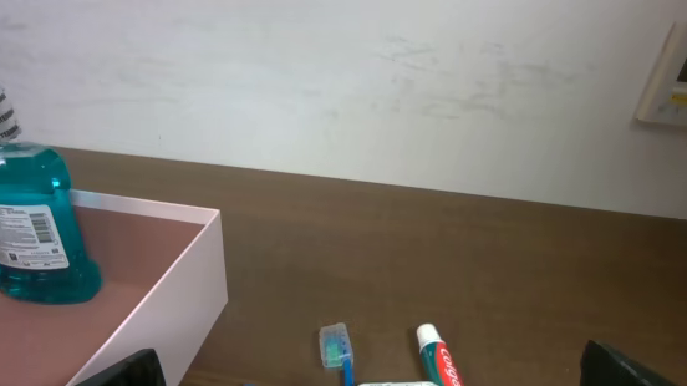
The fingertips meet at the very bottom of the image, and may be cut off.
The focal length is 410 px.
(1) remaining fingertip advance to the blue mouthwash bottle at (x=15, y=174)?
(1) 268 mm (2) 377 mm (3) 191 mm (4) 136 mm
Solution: 3
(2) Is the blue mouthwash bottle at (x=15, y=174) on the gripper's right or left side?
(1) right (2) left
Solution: 2
